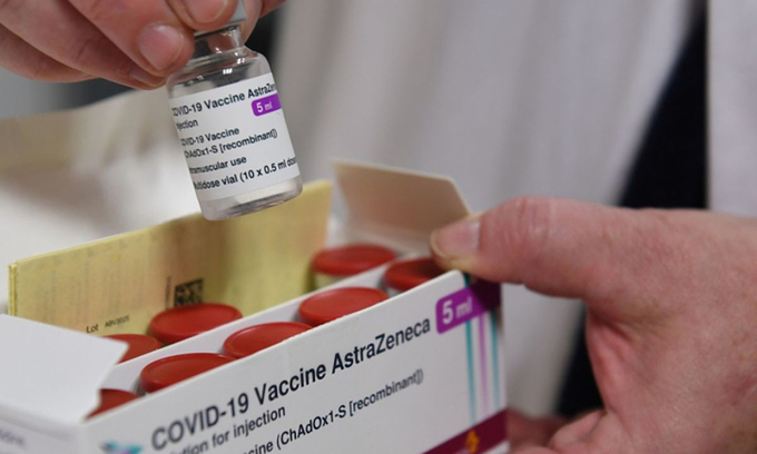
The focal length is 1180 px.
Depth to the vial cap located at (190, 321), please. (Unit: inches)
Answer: 10.5 inches.
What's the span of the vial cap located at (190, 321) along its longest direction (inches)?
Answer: Approximately 0.8 inches.
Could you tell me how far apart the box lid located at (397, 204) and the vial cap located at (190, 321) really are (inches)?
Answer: Around 2.7 inches.
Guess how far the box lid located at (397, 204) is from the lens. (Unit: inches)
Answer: Approximately 12.1 inches.
